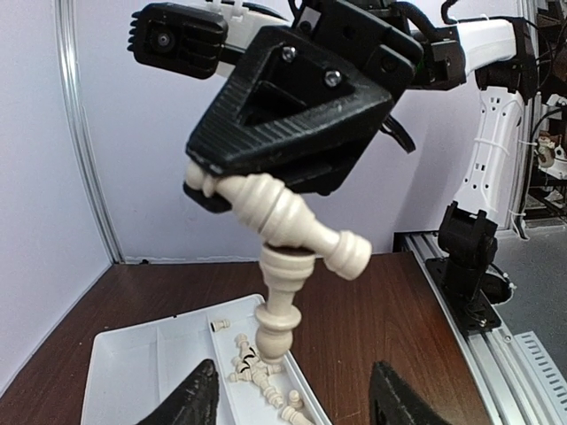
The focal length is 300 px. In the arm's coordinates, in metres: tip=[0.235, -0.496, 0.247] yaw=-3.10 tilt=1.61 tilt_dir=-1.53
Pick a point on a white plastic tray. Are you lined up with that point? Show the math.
White plastic tray: pixel (140, 362)
Where the gripper would land if it went straight down: (294, 376)
Gap right in the picture ≈ -0.256 m
Gap up in the picture ≈ 0.193 m
Picture right, in the arm's axes = (cos(yaw), sin(yaw)) = (cos(-3.10), sin(-3.10)) = (-0.999, -0.042)
Picture up, in the arm's axes = (-sin(yaw), cos(yaw)) = (0.042, -0.999)
Move = gap right × picture right + gap up × picture up = -0.256 × (-0.999, -0.042) + 0.193 × (0.042, -0.999) = (0.264, -0.182) m
Goal = tip + move = (0.235, -0.496) + (0.264, -0.182) = (0.499, -0.678) m
Length of the move = √(0.264² + (-0.182)²) = 0.321 m
Lined up (within 0.02 m)? 0.321 ≥ 0.02, so no
